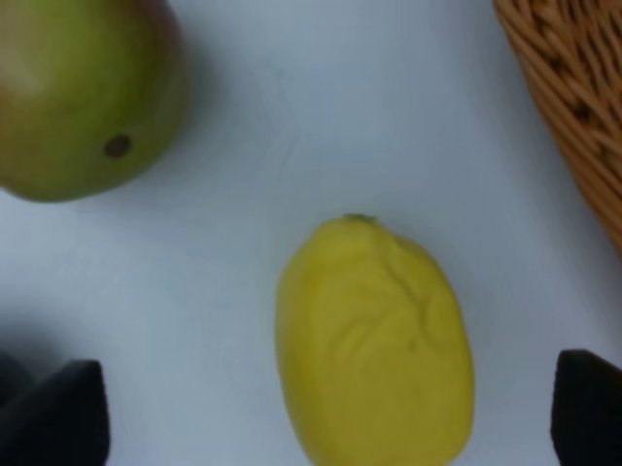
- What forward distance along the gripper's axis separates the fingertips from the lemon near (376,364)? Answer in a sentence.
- Projected onto the approach axis, the distance from the fingertips to the lemon near (376,364) comes to 4.9 cm.
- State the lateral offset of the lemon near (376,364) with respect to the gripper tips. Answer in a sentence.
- The left-right offset of the lemon near (376,364) with respect to the end effector is 1.7 cm to the right.
